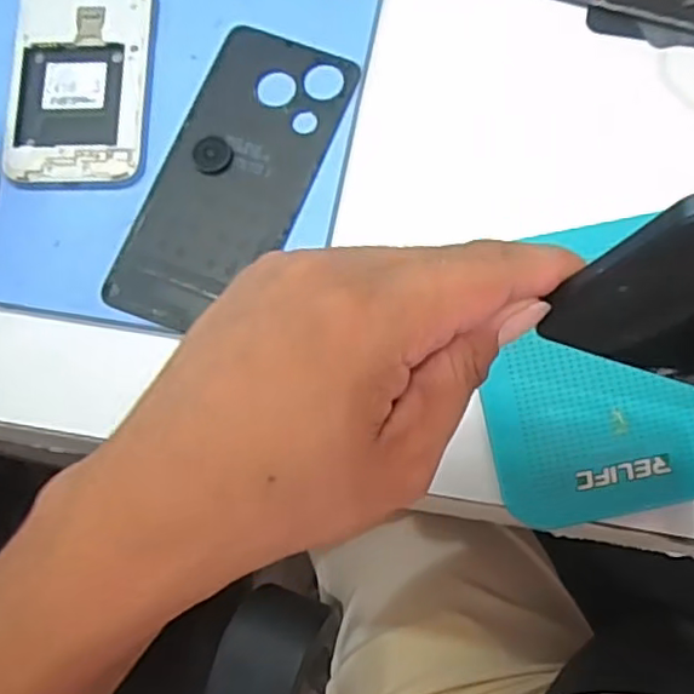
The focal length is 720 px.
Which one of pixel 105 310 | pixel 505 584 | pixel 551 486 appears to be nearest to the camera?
pixel 551 486

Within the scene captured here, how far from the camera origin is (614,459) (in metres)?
0.312

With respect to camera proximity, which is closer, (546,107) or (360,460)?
(360,460)

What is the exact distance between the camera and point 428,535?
508mm

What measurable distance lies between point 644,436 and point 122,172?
280 millimetres

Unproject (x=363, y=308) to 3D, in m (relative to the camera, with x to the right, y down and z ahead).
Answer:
(0.006, -0.008, 0.183)

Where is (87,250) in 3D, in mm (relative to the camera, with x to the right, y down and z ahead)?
(-119, -43, 385)

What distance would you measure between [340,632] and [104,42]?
1.239 feet

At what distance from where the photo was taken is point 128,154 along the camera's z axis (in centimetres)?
39.1

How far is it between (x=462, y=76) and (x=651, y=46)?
0.099 m

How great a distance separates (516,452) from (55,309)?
230mm

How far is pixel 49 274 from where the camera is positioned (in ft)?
1.265

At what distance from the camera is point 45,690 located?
0.684ft

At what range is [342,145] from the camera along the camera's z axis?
0.385 metres

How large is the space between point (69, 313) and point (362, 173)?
0.156 metres

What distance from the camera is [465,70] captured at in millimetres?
391

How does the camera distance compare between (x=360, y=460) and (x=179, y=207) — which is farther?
(x=179, y=207)

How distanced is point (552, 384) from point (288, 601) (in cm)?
23.3

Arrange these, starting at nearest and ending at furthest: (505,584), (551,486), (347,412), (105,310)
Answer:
(347,412), (551,486), (105,310), (505,584)

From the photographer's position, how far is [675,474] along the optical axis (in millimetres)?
305

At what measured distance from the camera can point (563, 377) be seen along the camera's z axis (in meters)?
0.327

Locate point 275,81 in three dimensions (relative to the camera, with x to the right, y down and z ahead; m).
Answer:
(-0.031, -0.129, 0.396)

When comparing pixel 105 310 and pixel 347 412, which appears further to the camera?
pixel 105 310
